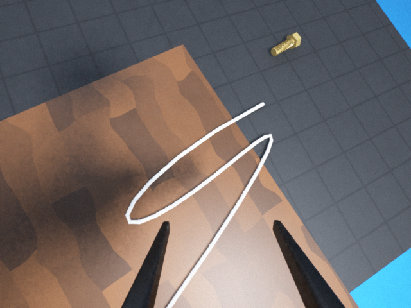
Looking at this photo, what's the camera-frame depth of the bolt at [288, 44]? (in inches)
12.4
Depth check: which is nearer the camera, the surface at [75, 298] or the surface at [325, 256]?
surface at [75, 298]
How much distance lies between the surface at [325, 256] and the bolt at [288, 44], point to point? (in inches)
11.6
